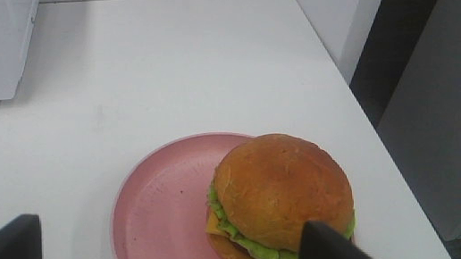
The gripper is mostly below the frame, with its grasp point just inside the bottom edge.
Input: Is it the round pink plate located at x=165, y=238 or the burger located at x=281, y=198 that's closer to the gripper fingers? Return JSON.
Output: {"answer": "burger"}
